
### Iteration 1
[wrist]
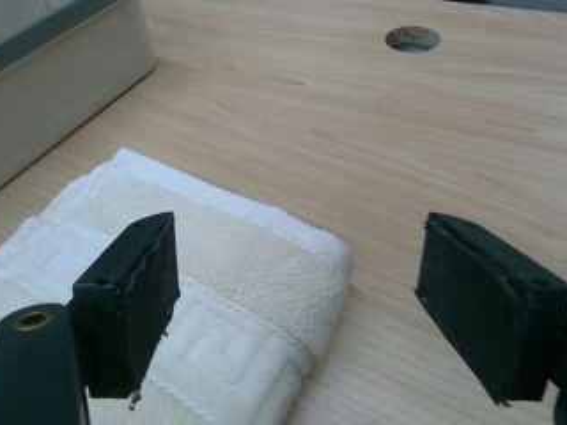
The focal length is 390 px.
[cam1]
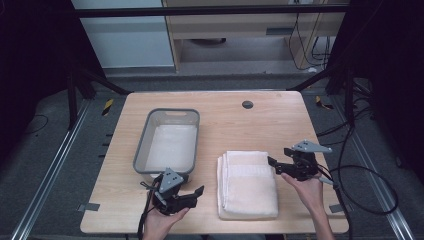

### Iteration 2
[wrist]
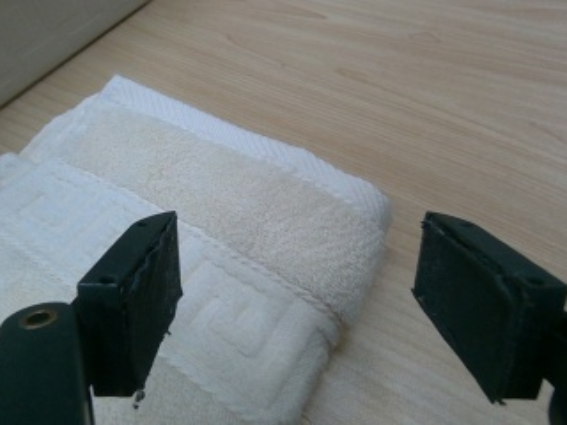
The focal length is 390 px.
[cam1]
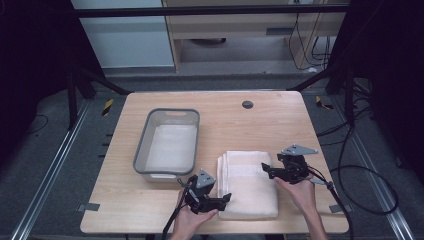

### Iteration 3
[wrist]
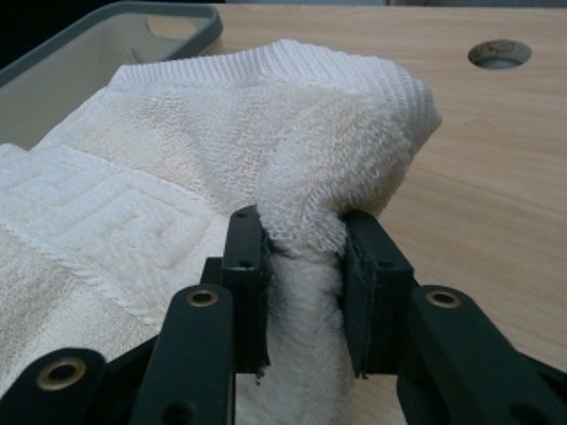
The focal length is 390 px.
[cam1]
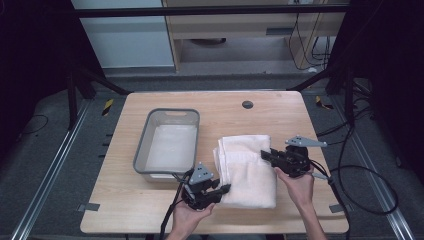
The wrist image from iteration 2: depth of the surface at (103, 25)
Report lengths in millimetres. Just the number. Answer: 282
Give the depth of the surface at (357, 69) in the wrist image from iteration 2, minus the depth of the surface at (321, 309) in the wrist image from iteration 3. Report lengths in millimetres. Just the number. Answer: 158
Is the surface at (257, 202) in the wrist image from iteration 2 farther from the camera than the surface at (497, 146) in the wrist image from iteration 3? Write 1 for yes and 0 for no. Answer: 0
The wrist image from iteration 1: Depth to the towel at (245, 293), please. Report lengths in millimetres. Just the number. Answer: 166
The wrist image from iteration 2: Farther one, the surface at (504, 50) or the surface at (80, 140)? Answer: surface at (504, 50)
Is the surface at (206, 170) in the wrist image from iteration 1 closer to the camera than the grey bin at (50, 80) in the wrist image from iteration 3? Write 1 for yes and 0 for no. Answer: 1
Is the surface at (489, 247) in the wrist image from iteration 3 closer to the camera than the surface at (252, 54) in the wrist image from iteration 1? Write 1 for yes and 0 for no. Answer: 1
